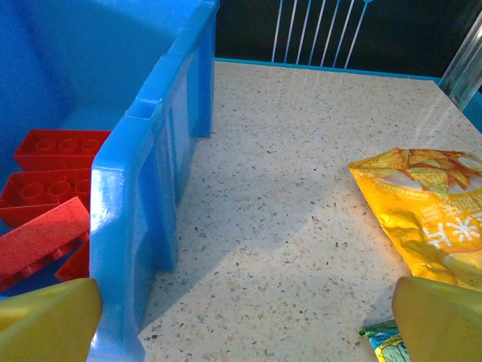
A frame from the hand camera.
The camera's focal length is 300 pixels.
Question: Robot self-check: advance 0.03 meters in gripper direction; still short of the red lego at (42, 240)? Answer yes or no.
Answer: Yes

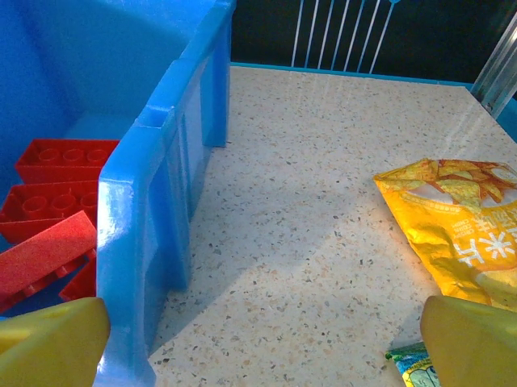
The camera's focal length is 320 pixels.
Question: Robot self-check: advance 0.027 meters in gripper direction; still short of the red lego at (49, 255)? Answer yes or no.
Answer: Yes

